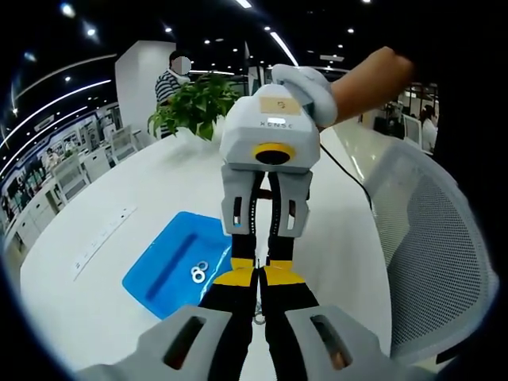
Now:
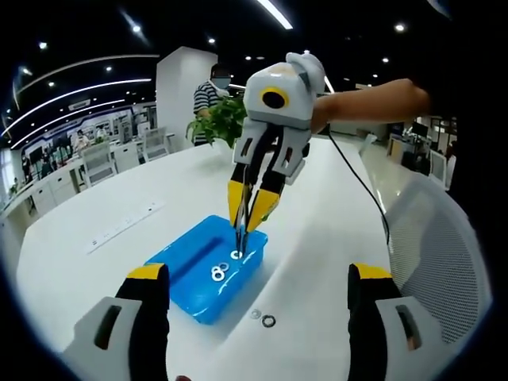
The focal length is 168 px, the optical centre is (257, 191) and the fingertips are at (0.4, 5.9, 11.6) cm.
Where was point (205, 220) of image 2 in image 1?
[174, 218]
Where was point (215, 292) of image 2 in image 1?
[198, 296]
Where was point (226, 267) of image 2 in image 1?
[205, 266]
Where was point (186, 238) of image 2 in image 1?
[159, 241]
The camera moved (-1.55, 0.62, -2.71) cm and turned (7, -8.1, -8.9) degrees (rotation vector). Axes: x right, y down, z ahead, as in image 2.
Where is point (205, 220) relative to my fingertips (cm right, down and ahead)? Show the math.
Same point in image 1: (174, 218)
Lens distortion: small
Corrected for the turn = (174, 218) rotated by (-7, 8.1, 8.9) degrees = (196, 226)
Shift in x = 196 - 205 = -9 px, too small to triangulate
Depth ≈ 28.9 cm
Right of the camera ≈ -9.4 cm
Down from the camera ≈ 5.2 cm
From the fingertips = (right, down, depth) - fingertips = (-9.4, 5.2, 28.9) - (0.4, 5.9, 11.6) = (-9.8, -0.7, 17.3) cm
Between the fingers? no
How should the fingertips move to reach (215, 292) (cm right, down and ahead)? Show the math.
Same point in image 1: (198, 296)
Lens distortion: too large to triangulate
Depth ≈ 20.9 cm
Right of the camera ≈ -6.2 cm
Down from the camera ≈ 14.9 cm
From the fingertips = (right, down, depth) - fingertips = (-6.2, 14.9, 20.9) - (0.4, 5.9, 11.6) = (-6.6, 9.0, 9.3) cm
Between the fingers? no
